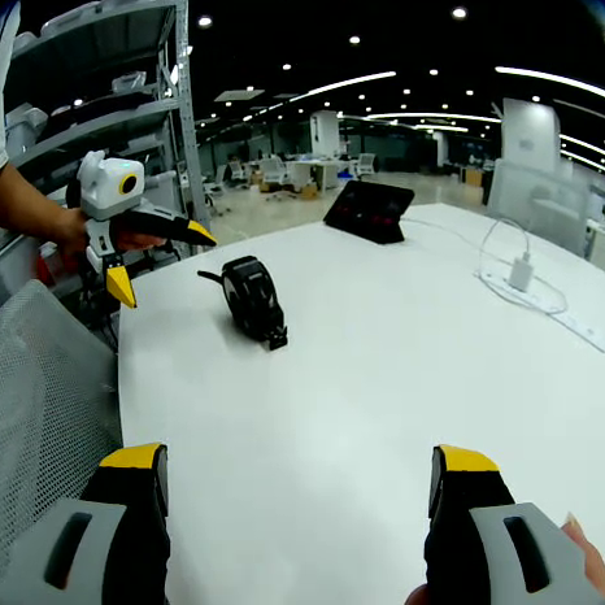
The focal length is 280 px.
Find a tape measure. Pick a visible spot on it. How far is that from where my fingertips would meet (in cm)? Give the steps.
Where the fingertips would meet: pixel (308, 437), depth ~ 12.5 cm
Tape measure: pixel (255, 297), depth ~ 29.5 cm
Forward = object depth - fingertip depth = 29.5 - 12.5 = 17.0 cm
Right of the fingertips ~ -5.3 cm
Down from the fingertips ~ -7.7 cm
Total distance = sqrt(forward**2 + right**2 + down**2) = sqrt(17.0**2 + (-5.3)**2 + (-7.7)**2) = 19.4 cm
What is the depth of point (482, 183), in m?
4.10
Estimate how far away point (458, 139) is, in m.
4.34
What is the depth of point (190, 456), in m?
0.20
